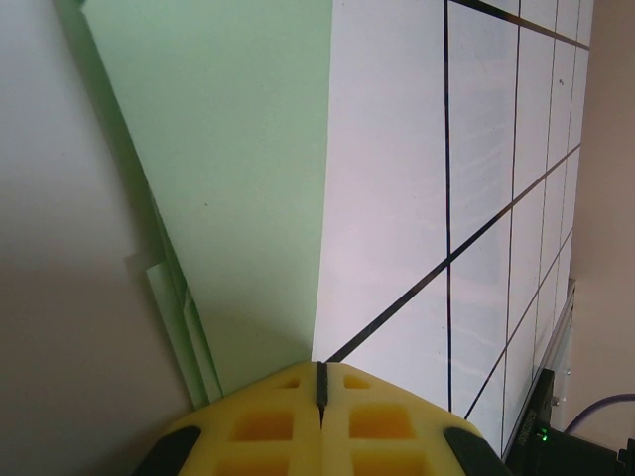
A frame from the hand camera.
(1) Would you say the table @ (397, 198) is behind the folded paper @ (239, 168), depth-wise, from the camera's view?
Solution: Yes
(2) Would you say the surface at (413, 248) is behind the surface at (240, 174), depth-wise, from the camera's view?
Solution: Yes
(3) Would you say the surface at (164, 42) is behind the surface at (573, 277), depth-wise, from the camera's view?
Solution: No
(4) Would you say the surface at (378, 388) is behind the surface at (365, 143), depth-wise, from the camera's view?
Solution: No
(5) Tell me the distance from the viewpoint to the surface at (144, 262). [cm] Just the number.
Solution: 6.4
(6) How far is the folded paper @ (239, 168) to the table @ (397, 198), in cm? Just the number.
Solution: 6.4
